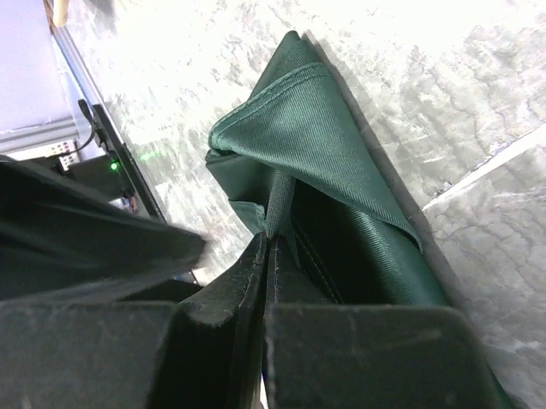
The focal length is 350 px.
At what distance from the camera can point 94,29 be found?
15.16 inches

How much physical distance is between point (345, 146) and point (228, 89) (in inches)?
3.87

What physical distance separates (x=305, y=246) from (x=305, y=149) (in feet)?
0.151

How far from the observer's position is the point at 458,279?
12.2 centimetres

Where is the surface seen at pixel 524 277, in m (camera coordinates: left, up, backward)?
(-0.075, -0.022, -0.102)

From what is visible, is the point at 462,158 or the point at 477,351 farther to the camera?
the point at 462,158

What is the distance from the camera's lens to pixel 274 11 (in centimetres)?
14.7

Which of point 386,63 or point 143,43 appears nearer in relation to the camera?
point 386,63

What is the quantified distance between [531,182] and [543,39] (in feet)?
0.116

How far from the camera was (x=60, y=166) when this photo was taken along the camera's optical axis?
444 millimetres

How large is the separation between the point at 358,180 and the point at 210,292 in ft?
0.226

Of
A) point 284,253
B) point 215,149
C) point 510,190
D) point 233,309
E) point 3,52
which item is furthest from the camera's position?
point 3,52

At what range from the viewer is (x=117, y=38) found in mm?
333

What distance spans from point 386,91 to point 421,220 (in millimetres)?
47

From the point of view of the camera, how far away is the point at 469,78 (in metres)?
0.095

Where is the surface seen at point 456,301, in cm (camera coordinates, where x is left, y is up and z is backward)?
(-6.7, -3.5, -12.6)

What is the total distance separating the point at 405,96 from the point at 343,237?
5.9 centimetres

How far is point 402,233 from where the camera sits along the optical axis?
0.422 ft

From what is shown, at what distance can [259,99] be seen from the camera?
0.482 feet

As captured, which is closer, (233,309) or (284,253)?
(233,309)

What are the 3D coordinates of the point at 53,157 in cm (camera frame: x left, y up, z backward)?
(27.8, 5.9, -44.8)

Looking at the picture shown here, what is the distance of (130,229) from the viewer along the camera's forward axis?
5.10 inches

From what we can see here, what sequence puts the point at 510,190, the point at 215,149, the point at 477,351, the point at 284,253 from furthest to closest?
1. the point at 215,149
2. the point at 284,253
3. the point at 510,190
4. the point at 477,351
